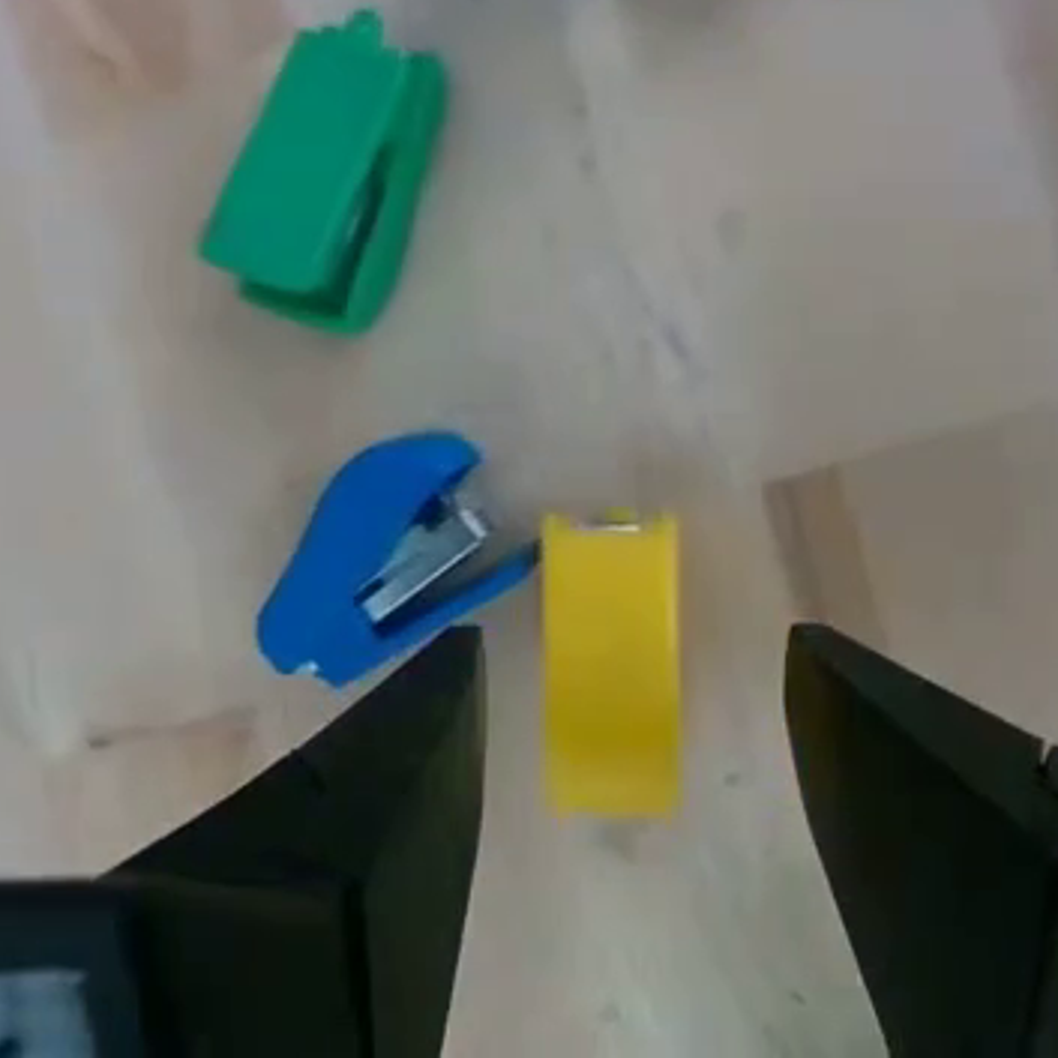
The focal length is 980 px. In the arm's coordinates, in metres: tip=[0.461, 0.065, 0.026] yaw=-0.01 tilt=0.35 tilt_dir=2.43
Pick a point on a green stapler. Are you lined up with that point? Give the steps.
Green stapler: at (325, 172)
Going straight down, the gripper lands at: (667, 668)
Error right in the image ≈ -0.045 m
Error up in the image ≈ 0.059 m
Image right, in the arm's axes = (cos(yaw), sin(yaw)) = (cos(-0.01), sin(-0.01)) = (1.000, -0.010)
Image up, in the arm's axes = (-sin(yaw), cos(yaw)) = (0.010, 1.000)
Move = error right · image right + error up · image up = -0.045 · (1.000, -0.010) + 0.059 · (0.010, 1.000) = (-0.044, 0.059) m
Target = tip + move = (0.461, 0.065) + (-0.044, 0.059) = (0.417, 0.124) m
Distance to move = √((-0.044)² + 0.059²) = 0.074 m
Lined up (within 0.02 m)? 0.074 ≥ 0.02, so no
